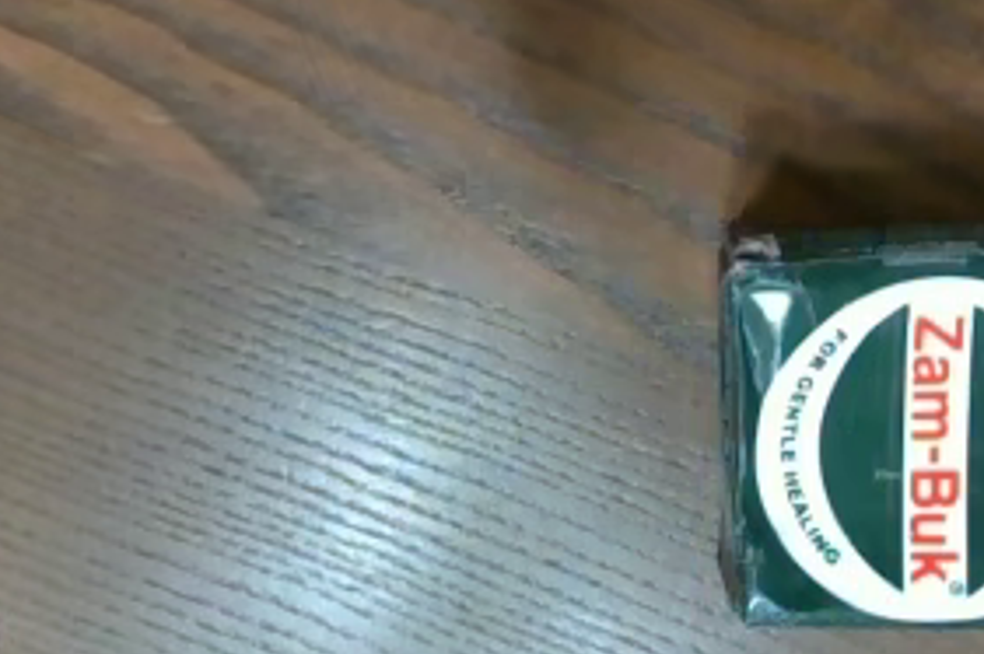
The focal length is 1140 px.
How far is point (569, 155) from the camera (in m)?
0.20
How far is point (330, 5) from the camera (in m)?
0.20
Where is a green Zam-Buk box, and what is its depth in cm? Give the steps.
Position in the image: (929, 347)
Opposite edges: (936, 232), (936, 624)
Span in the image = 624 - 232 = 392 px
Physical span ≈ 6.2 cm
Depth = focal length · physical span / span in the image = 1140 · 6.2 / 392 = 18.0 cm
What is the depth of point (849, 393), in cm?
17.4
